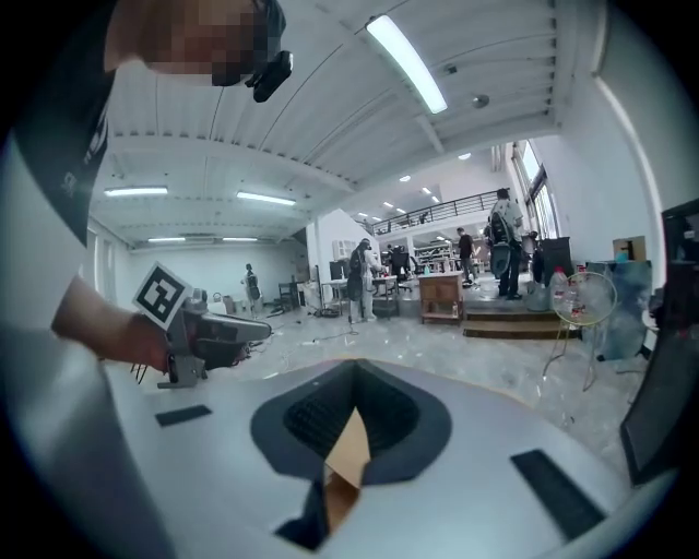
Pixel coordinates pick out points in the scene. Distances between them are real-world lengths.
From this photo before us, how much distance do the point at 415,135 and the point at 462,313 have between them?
284.5 centimetres

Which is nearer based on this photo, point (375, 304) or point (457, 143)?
point (457, 143)

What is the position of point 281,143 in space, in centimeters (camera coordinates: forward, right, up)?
(187.0, -107.8, 193.3)

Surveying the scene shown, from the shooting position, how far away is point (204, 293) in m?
0.203

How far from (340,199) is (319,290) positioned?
2.486 meters

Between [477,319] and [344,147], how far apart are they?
3.243 m

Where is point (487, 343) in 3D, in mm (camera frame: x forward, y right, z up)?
(1459, 1472, -746)

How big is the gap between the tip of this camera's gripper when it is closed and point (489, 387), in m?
1.475

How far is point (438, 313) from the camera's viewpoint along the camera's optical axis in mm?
2477

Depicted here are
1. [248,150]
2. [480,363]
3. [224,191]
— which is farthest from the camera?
[224,191]

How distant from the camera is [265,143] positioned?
5.863 ft

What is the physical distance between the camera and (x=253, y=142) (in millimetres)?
1694

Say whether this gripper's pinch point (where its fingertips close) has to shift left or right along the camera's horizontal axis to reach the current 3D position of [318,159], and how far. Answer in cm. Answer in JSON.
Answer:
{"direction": "left", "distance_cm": 62.9}

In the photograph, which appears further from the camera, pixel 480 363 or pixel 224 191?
pixel 224 191

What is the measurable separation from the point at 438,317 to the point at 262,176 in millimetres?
3923

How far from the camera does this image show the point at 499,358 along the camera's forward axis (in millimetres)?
1143

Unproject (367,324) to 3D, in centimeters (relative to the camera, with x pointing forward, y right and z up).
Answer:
(282.2, 21.3, -85.4)

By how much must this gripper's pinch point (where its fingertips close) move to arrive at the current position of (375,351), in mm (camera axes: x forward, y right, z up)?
(1718, 238, -826)

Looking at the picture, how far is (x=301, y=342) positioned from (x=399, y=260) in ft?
9.189

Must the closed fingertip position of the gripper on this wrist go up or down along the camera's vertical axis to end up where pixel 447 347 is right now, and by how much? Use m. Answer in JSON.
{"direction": "down", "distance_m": 0.744}

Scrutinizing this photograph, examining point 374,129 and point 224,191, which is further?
point 224,191

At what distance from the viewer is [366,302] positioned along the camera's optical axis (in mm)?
2973

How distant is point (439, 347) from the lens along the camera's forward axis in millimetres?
1651

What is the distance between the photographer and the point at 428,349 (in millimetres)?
1654

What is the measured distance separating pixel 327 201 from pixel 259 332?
4.405 metres

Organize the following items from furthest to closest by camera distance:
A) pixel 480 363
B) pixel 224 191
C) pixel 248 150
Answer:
pixel 224 191 > pixel 248 150 > pixel 480 363

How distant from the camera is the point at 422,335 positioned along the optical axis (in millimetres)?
2056
